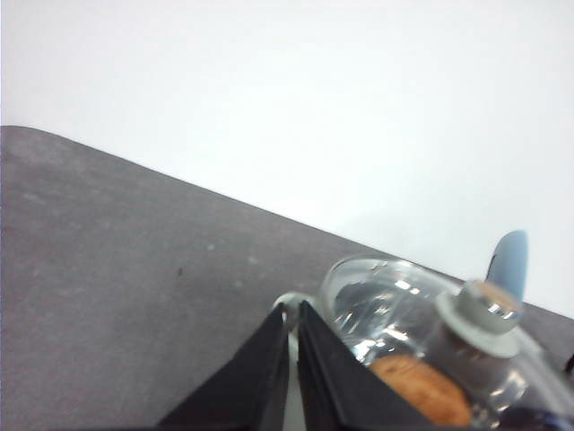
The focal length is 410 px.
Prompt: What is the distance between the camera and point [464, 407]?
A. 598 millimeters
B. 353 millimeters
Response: B.

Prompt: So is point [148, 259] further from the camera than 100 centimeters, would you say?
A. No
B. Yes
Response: A.

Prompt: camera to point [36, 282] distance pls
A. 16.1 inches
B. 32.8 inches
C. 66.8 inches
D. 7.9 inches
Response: A.

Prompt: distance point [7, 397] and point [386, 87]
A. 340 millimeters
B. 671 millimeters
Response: B.

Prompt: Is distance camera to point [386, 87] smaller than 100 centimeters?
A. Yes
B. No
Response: A.

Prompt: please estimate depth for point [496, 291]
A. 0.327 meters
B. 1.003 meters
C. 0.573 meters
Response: A.

